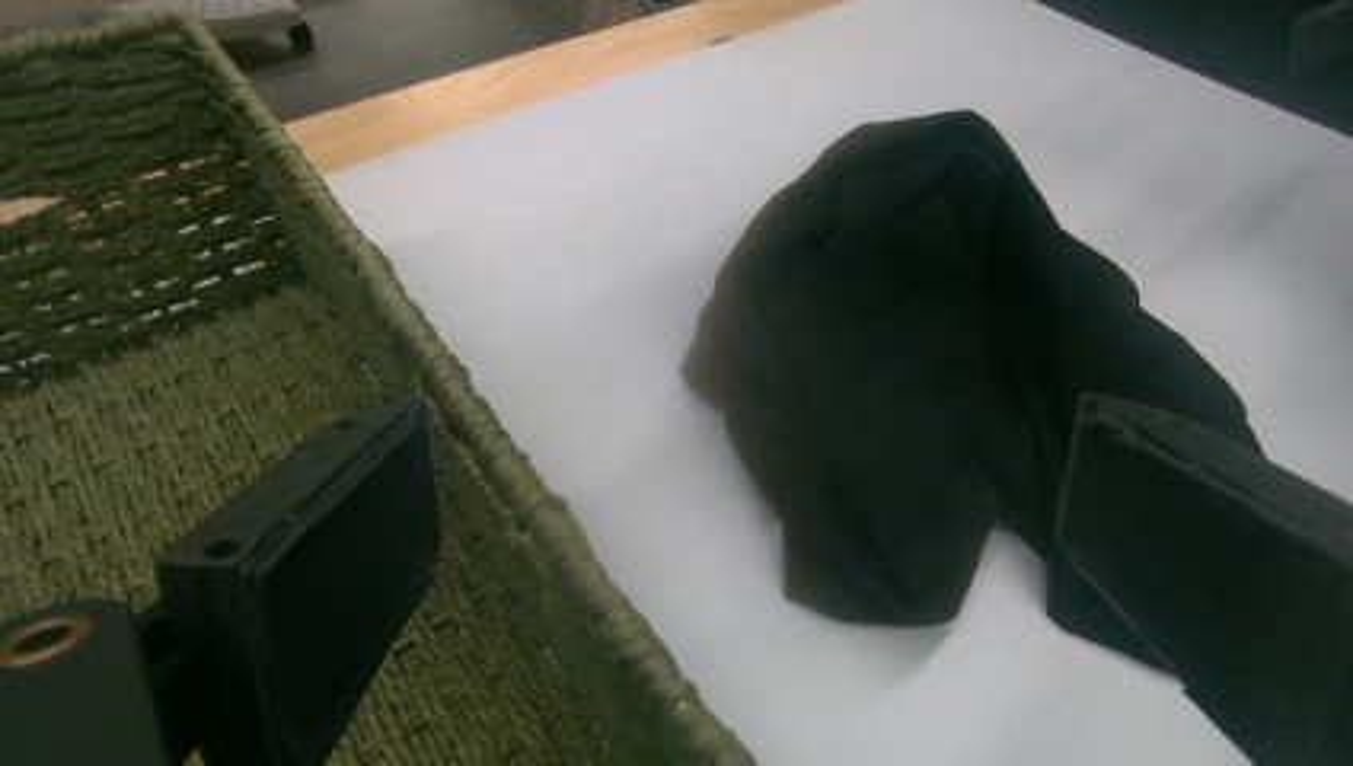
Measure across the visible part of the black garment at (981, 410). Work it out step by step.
Actual size ≈ 16.5 cm
Opposite edges: (785, 590), (1126, 278)
Apparent size = √((1126 - 785)² + (590 - 278)²) = 462 px
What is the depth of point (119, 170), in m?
0.25
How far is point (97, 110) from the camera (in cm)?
23.4
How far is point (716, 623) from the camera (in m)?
0.23
